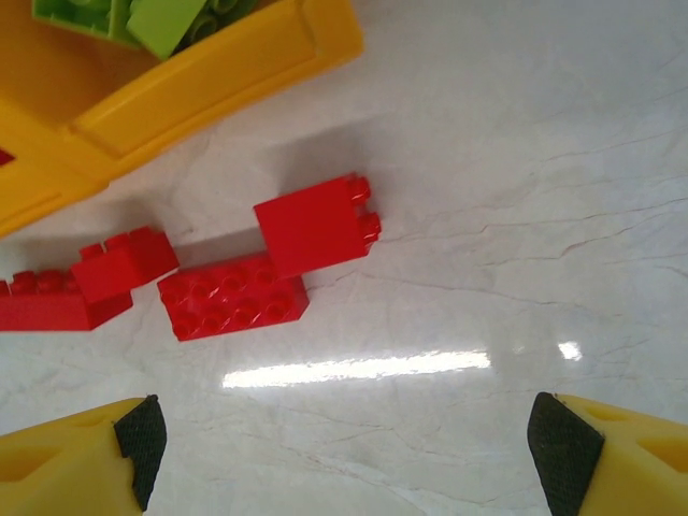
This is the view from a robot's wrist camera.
Quick one: fingertip distance to the loose red bricks at pixel 231,296 (inches)? Use a full sentence.
=> Measured from the fingertips, the loose red bricks at pixel 231,296 is 4 inches away.
